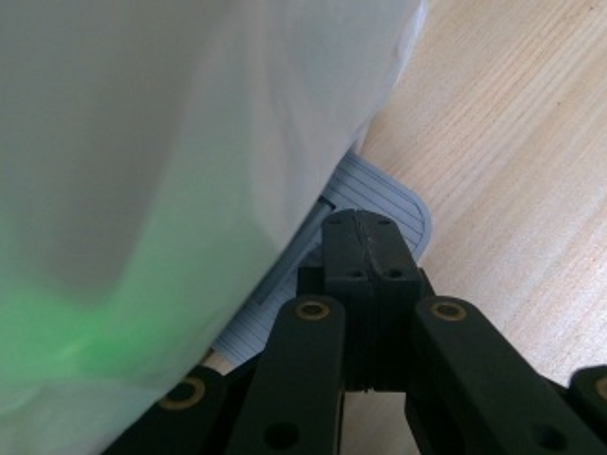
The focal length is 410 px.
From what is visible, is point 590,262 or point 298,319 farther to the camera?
point 590,262

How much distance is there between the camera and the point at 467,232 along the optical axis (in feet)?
0.397

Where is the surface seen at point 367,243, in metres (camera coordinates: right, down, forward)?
(0.014, 0.004, 0.091)

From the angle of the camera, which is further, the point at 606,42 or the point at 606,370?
the point at 606,42

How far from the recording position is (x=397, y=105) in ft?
0.462

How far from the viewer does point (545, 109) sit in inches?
5.14

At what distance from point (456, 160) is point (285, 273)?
0.067m

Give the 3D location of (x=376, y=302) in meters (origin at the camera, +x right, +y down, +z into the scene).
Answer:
(0.014, 0.014, 0.077)

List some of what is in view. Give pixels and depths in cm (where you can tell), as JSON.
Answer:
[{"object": "bag", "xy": [109, 190]}, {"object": "ribbed grey pedal", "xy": [389, 203], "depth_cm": 12.9}]

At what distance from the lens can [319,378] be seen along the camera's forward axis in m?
0.057

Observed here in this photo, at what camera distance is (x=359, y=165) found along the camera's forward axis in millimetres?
124

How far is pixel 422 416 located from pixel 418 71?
0.120 m

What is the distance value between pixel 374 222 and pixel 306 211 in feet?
0.090

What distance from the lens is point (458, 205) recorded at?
0.125 m

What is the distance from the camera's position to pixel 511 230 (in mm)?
119

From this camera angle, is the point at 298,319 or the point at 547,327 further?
the point at 547,327

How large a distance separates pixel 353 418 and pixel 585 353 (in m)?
0.062

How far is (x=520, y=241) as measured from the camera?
117 millimetres
